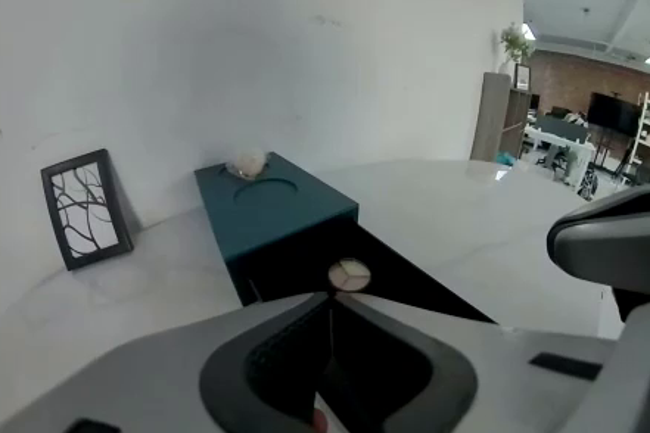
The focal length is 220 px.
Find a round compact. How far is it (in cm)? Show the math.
Pixel: (351, 276)
Endpoints: (327, 275), (370, 275)
Size in pixels = 370 − 327 = 43 px
Physical size ≈ 4.2 cm
Distance from the camera = focal length × physical size ÷ size in pixels = 220 × 4.2 ÷ 43 = 21.5 cm
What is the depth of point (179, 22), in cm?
24.3
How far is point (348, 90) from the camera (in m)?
0.467
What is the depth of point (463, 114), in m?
0.860
